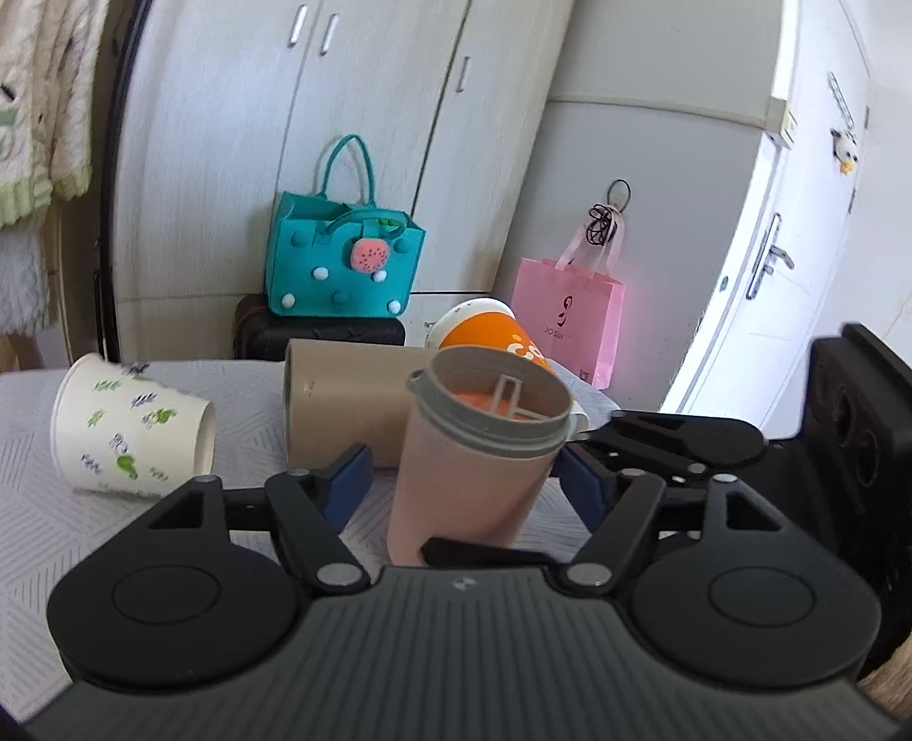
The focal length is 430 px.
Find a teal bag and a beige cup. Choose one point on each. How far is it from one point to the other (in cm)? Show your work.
Teal bag: pixel (334, 258), depth ≈ 73.3 cm
Beige cup: pixel (489, 418), depth ≈ 13.7 cm
Offset in the image plane ≈ 30.4 cm
Depth offset = 73.3 − 13.7 = 59.6 cm
Total distance = √(offset in the image plane² + depth offset²) = √(30.4² + 59.6²) = 66.9 cm
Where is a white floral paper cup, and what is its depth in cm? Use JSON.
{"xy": [121, 431], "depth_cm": 14.5}
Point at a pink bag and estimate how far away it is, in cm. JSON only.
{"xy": [568, 307], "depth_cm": 98.1}
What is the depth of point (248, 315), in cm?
74.6
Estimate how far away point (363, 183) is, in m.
0.885
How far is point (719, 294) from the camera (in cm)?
75.9
